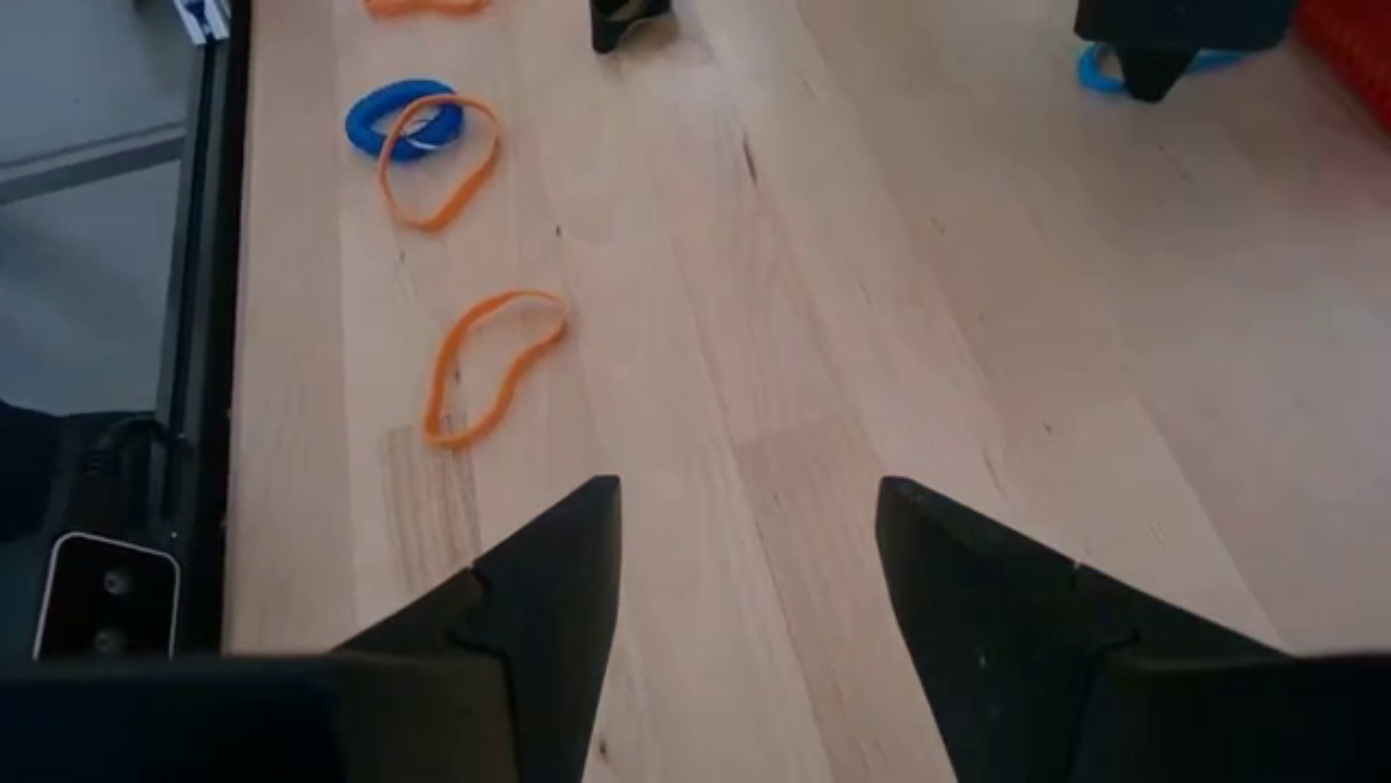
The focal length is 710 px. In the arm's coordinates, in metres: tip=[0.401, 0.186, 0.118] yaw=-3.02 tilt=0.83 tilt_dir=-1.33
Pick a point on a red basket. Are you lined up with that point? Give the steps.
Red basket: at (1355, 40)
Where the gripper would land if it went straight down: (779, 627)
Error right in the image ≈ 0.245 m
Error up in the image ≈ 0.223 m
Image right, in the arm's axes = (cos(yaw), sin(yaw)) = (cos(-3.02), sin(-3.02)) = (-0.993, -0.121)
Image up, in the arm's axes = (-sin(yaw), cos(yaw)) = (0.121, -0.993)
Move = error right × image right + error up × image up = 0.245 × (-0.993, -0.121) + 0.223 × (0.121, -0.993) = (-0.216, -0.251) m
New position = tip + move = (0.401, 0.186) + (-0.216, -0.251) = (0.185, -0.065) m
Distance to move = √((-0.216)² + (-0.251)²) = 0.331 m
Lined up (within 0.02 m)? 0.331 ≥ 0.02, so no
